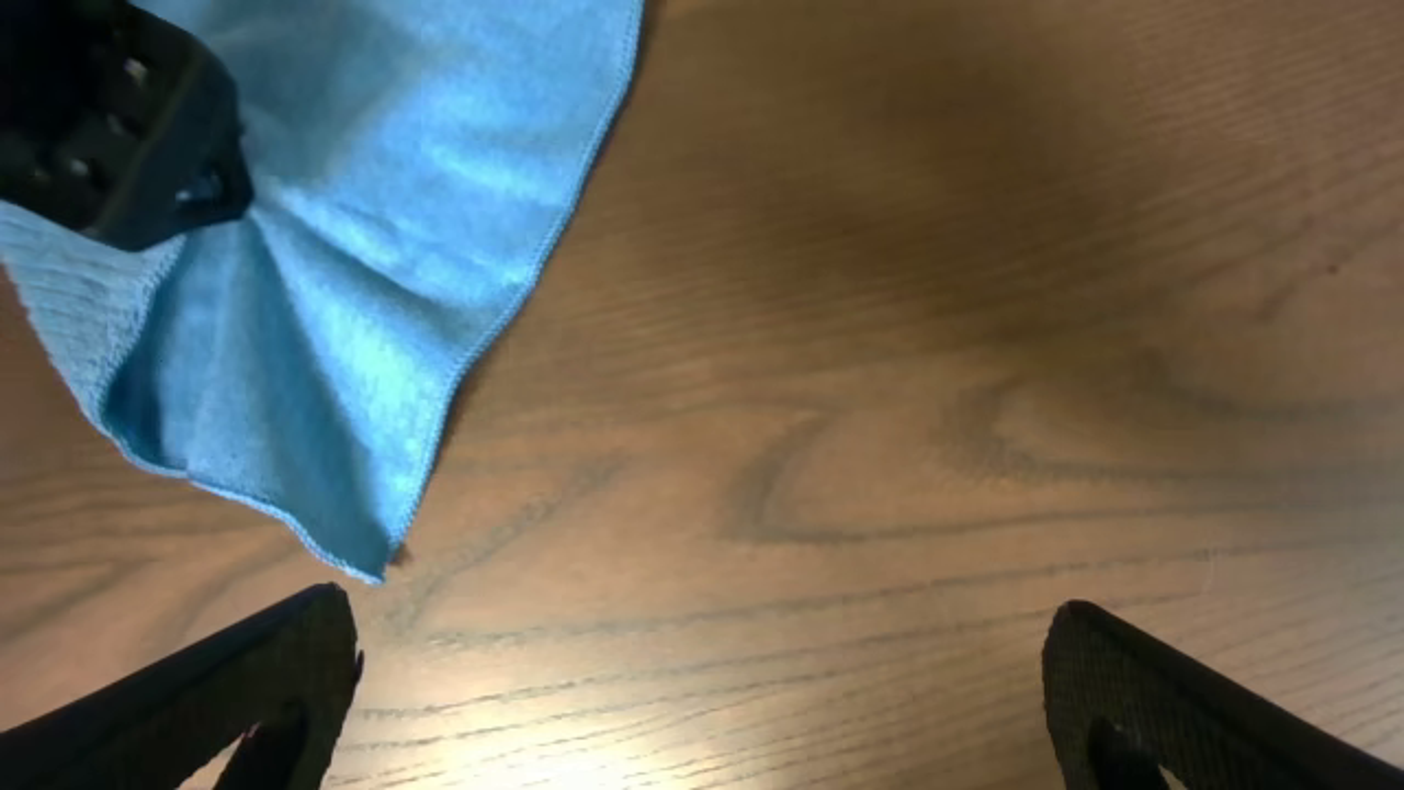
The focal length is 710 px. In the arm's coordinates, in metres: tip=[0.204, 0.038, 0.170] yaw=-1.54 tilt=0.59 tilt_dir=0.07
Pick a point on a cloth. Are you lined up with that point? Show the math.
Cloth: at (266, 347)
Where the gripper would land: (709, 559)
Gap right in the picture ≈ -0.180 m
Gap up in the picture ≈ 0.082 m
Picture right, in the arm's axes = (cos(yaw), sin(yaw)) = (cos(-1.54), sin(-1.54)) = (0.031, -1.000)
Picture up, in the arm's axes = (-sin(yaw), cos(yaw)) = (1.000, 0.031)
Move = gap right × picture right + gap up × picture up = -0.180 × (0.031, -1.000) + 0.082 × (1.000, 0.031) = (0.076, 0.183) m
Goal = tip + move = (0.204, 0.038) + (0.076, 0.183) = (0.280, 0.221) m
Distance to move = √(0.076² + 0.183²) = 0.198 m
Lined up (within 0.02 m)? 0.198 ≥ 0.02, so no
